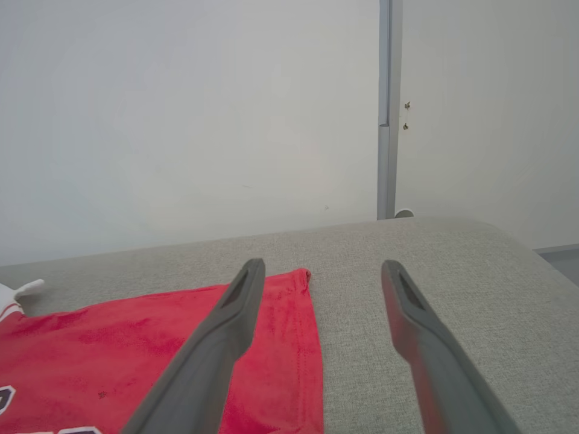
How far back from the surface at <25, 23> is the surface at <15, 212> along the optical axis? 13.6 cm.
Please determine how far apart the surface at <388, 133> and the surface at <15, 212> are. 69.1 cm.
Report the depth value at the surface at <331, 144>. 53.4 cm.
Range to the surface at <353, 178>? 56.8 cm.
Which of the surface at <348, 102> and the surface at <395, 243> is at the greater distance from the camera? The surface at <348, 102>.
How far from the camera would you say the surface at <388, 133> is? 53.5 cm.
